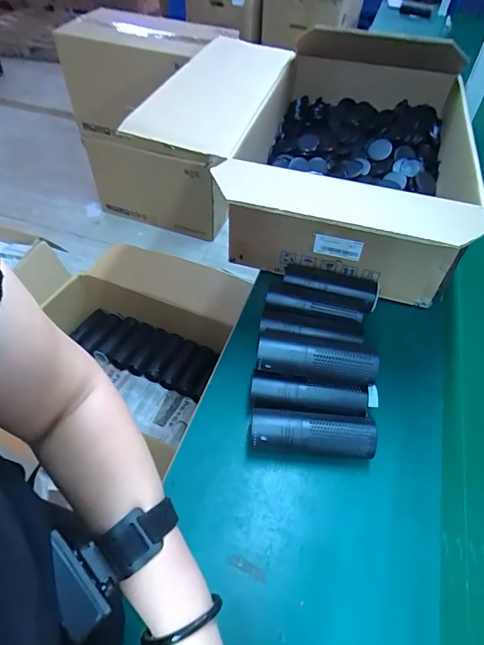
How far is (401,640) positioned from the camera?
1.380 ft

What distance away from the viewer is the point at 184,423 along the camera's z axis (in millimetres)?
1133

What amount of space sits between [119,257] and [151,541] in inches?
43.18

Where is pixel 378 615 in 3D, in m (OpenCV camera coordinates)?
(0.149, 0.320, 0.434)

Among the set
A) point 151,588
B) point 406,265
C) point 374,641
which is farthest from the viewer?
point 406,265

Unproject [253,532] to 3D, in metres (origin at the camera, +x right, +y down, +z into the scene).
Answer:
(0.013, 0.256, 0.484)

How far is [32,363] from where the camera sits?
260 mm

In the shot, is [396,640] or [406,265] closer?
[396,640]

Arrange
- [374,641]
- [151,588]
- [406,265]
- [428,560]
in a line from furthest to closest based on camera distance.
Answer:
1. [406,265]
2. [428,560]
3. [374,641]
4. [151,588]

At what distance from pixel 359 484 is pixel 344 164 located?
69.6 cm

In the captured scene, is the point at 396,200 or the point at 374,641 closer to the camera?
the point at 374,641

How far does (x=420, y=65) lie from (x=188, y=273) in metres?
0.815

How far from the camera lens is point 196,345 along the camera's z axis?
1263 millimetres

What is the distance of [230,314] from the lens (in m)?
1.163

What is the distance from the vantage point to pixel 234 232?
717 millimetres

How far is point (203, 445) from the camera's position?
56.4cm

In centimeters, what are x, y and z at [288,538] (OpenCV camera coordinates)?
(5.6, 26.1, 48.0)

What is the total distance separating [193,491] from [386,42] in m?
0.950

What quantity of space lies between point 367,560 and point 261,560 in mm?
124

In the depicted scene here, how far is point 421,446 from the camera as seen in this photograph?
55.7 cm

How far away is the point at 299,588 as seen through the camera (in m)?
0.447

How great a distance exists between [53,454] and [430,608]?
433mm

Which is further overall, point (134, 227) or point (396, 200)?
point (134, 227)
